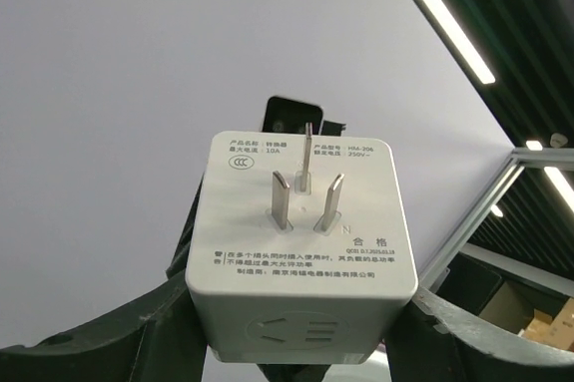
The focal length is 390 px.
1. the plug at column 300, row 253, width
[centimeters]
Roughly 6.0 centimeters.
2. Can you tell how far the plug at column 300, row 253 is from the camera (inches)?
I'd estimate 4.1 inches.
